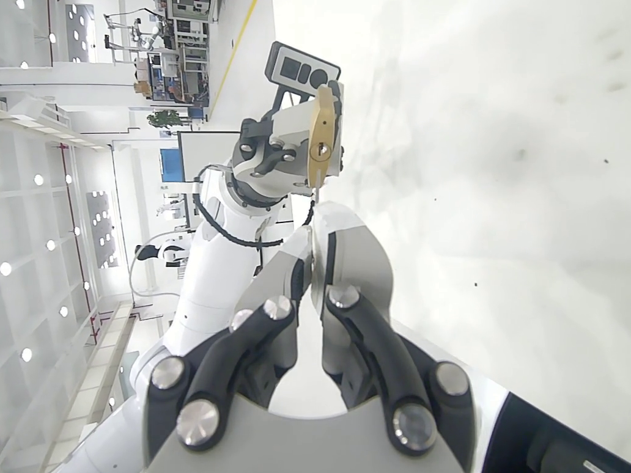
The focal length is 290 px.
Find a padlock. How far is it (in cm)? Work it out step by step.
Position in the image: (321, 128)
Edge pixels: (318, 189), (326, 85)
Size in the image = sqrt((326 - 318)**2 + (189 - 85)**2) = 104 px
Physical size ~ 5.7 cm
Distance from the camera = focal length * physical size / size in the image = 290 * 5.7 / 104 = 15.9 cm
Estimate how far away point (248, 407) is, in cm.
6.5
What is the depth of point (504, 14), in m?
0.189
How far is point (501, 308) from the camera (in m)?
0.224
